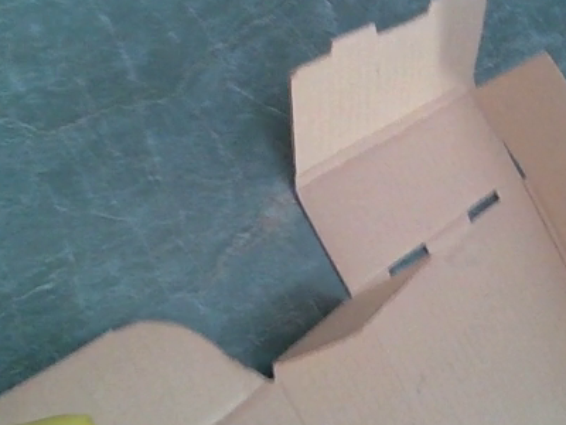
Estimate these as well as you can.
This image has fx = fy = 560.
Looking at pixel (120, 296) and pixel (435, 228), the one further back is pixel (435, 228).
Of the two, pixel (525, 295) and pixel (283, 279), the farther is pixel (525, 295).
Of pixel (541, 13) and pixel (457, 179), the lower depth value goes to pixel (457, 179).
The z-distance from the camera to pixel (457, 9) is 20 centimetres.
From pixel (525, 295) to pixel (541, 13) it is 14 centimetres.
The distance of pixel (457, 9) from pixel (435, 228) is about 8 centimetres.
